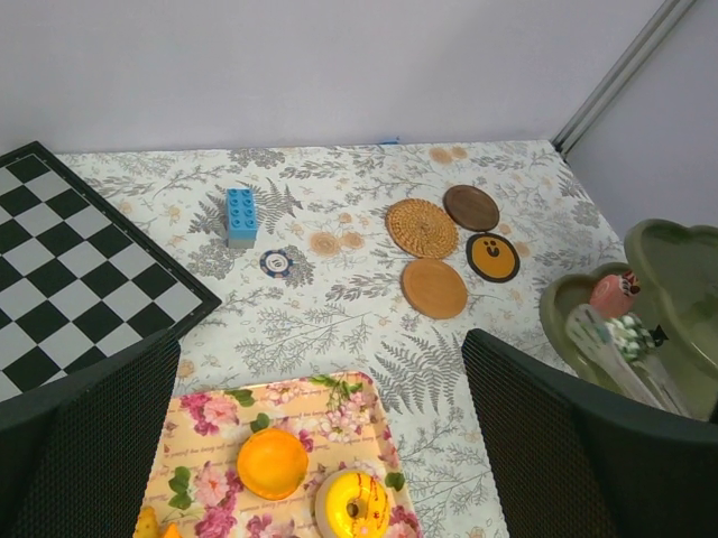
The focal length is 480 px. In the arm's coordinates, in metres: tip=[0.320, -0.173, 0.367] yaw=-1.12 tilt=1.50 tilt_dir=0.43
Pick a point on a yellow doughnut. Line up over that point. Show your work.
Yellow doughnut: at (352, 503)
Where the gripper would land: (231, 519)
Offset right in the picture: about 0.107 m
Offset up in the picture: about 0.014 m
Picture right, in the arm's axes = (cos(yaw), sin(yaw)) = (cos(-1.12), sin(-1.12)) = (0.436, -0.900)
Picture up, in the arm's axes = (-sin(yaw), cos(yaw)) = (0.900, 0.436)
Move = offset right * picture right + offset up * picture up = 0.107 * (0.436, -0.900) + 0.014 * (0.900, 0.436) = (0.059, -0.090) m
Target = tip + move = (0.320, -0.173) + (0.059, -0.090) = (0.379, -0.263) m
Distance to move = sqrt(0.059^2 + (-0.090)^2) = 0.108 m
Lined up before moving (within 0.02 m)? 0.108 >= 0.02, so no
